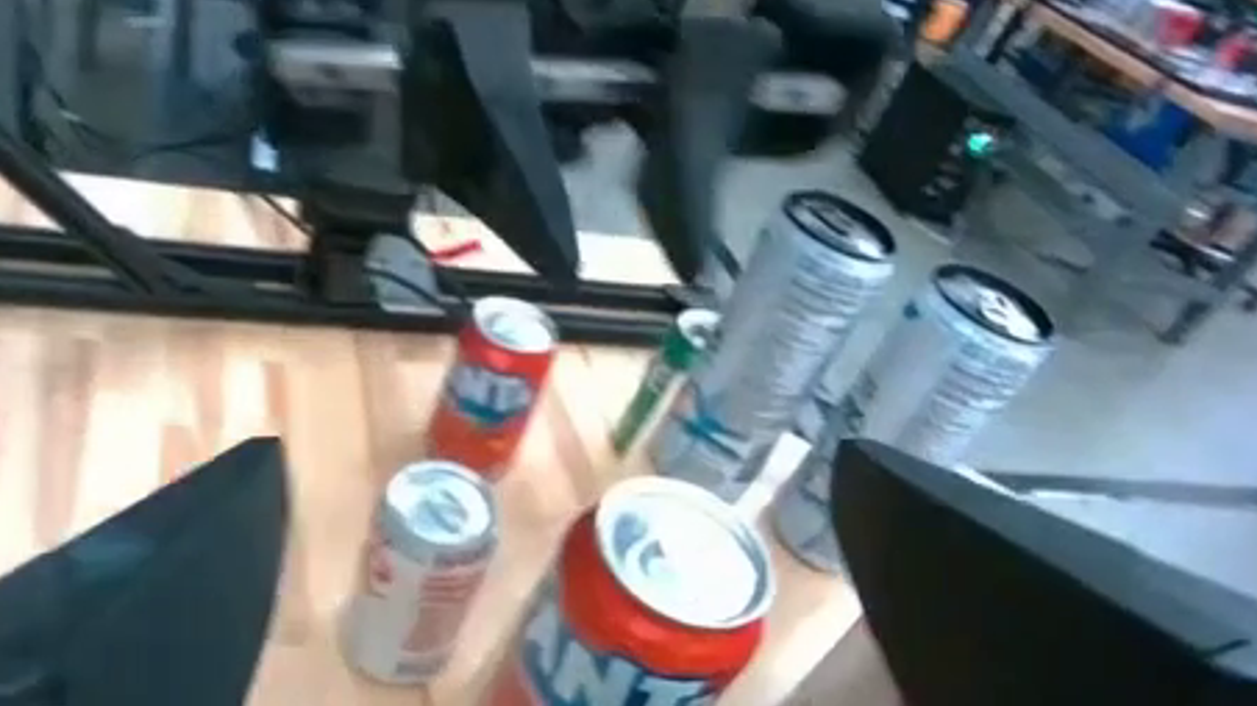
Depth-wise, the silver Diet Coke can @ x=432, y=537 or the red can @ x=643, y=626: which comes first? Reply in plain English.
In the depth comparison of the silver Diet Coke can @ x=432, y=537 and the red can @ x=643, y=626, the closer one is the red can.
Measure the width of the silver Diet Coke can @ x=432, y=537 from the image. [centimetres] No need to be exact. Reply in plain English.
For the silver Diet Coke can @ x=432, y=537, the width is 6 cm.
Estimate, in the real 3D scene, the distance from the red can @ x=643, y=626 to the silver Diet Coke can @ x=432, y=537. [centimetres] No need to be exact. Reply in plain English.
The Euclidean distance from the red can @ x=643, y=626 to the silver Diet Coke can @ x=432, y=537 measures 20 cm.
